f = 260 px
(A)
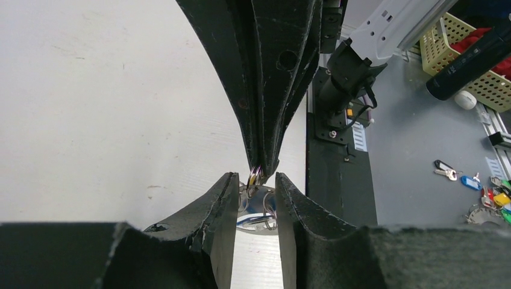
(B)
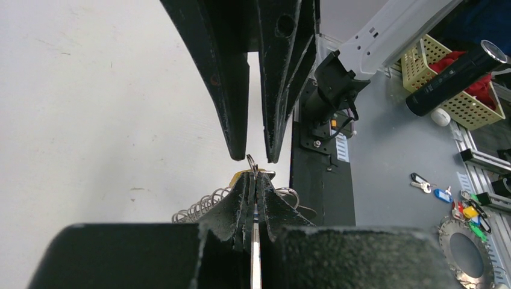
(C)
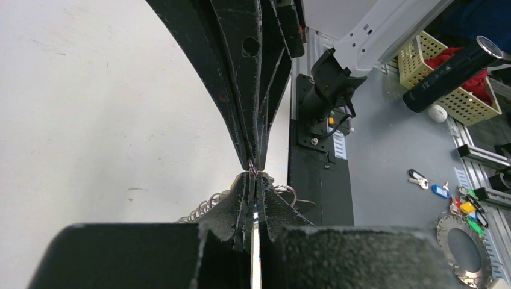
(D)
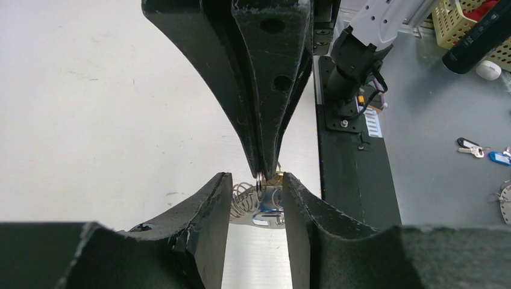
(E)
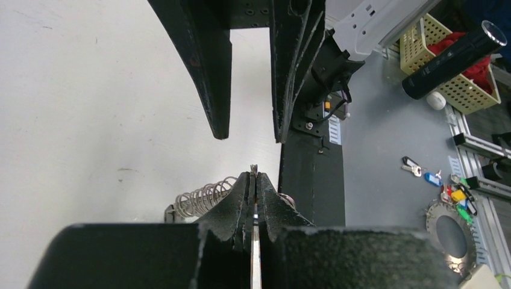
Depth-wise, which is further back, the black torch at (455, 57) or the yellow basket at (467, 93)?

The farther one is the yellow basket.

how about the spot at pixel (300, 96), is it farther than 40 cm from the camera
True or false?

True.

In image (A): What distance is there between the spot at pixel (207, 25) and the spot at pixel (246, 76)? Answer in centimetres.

2.7 cm or so.

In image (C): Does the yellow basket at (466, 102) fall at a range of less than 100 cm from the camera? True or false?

True.

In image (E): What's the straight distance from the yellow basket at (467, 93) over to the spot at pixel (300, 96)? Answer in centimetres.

It's about 53.7 cm.

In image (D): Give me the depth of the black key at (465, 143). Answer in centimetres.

52.6 cm from the camera.

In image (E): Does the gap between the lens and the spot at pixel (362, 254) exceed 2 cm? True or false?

True.

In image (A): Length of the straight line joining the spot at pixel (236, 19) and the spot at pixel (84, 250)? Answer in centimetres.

Estimated: 9.3 cm.

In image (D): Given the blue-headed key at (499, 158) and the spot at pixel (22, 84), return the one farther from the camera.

the blue-headed key at (499, 158)

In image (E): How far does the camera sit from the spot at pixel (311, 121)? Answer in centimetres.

The spot at pixel (311, 121) sits about 51.9 cm away.

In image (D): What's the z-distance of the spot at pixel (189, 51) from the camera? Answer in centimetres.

Maybe 10.2 cm.

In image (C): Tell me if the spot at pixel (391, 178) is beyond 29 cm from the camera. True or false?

True.

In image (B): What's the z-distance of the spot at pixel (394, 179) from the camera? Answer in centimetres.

Maybe 56.1 cm.

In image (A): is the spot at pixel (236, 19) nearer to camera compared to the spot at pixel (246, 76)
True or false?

True.

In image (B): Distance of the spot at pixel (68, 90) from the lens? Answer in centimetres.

It's 39.8 cm away.

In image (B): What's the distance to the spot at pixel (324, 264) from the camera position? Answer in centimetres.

I'd say 3.1 cm.

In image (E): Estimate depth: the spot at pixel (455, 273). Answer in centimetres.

Depth: 50.3 cm.

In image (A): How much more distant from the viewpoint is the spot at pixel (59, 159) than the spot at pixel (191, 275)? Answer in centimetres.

Something like 29.6 cm.

